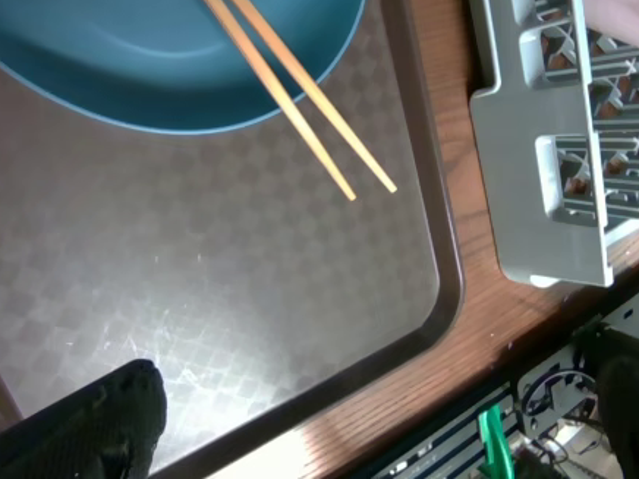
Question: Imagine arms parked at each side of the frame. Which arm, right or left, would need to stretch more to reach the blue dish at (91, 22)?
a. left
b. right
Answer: b

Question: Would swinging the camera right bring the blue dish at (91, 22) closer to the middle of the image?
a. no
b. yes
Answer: a

